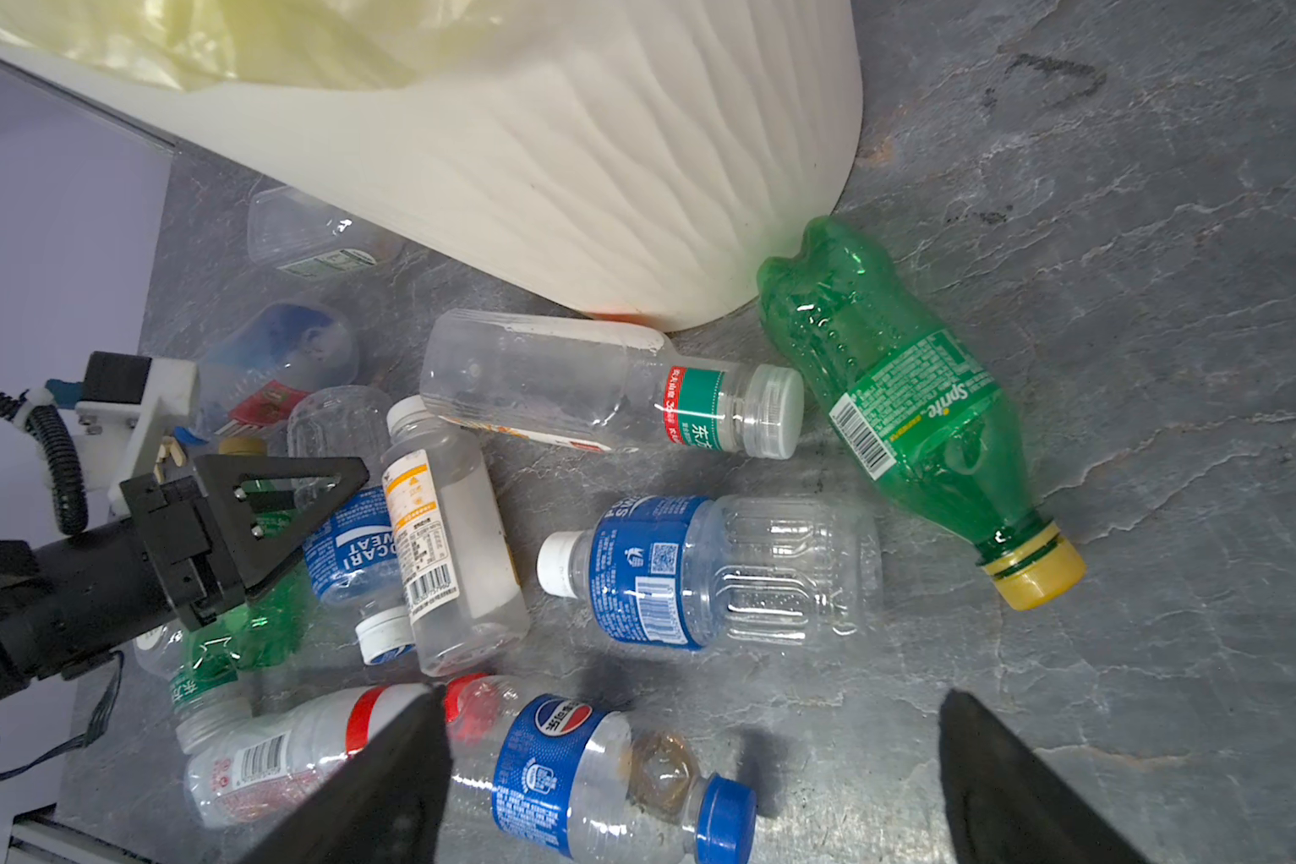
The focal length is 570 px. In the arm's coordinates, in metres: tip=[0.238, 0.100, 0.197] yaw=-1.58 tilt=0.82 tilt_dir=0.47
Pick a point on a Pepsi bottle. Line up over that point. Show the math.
Pepsi bottle: pixel (601, 781)
Where the gripper would land: (843, 627)
Offset right in the image ≈ -0.110 m
Offset up in the image ≈ -0.067 m
Image right, in the arm's axes = (cos(yaw), sin(yaw)) = (cos(-1.58), sin(-1.58)) = (-0.009, -1.000)
Image up, in the arm's axes = (-sin(yaw), cos(yaw)) = (1.000, -0.009)
Move = offset right · image right + offset up · image up = -0.110 · (-0.009, -1.000) + (-0.067) · (1.000, -0.009) = (-0.066, 0.111) m
New position = tip + move = (0.238, 0.100) + (-0.066, 0.111) = (0.172, 0.211) m
Length of the move = √((-0.066)² + 0.111²) = 0.129 m
Lined up already (within 0.02 m)? 0.129 ≥ 0.02, so no
